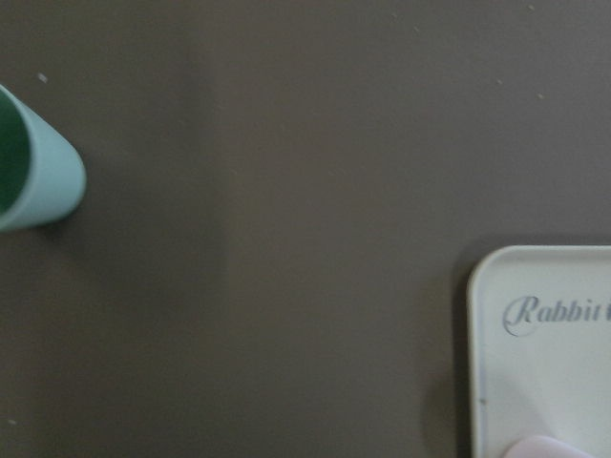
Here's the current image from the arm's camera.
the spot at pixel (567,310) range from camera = 12.3 in
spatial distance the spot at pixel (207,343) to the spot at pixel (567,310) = 9.9 in
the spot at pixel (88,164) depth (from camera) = 11.1 in
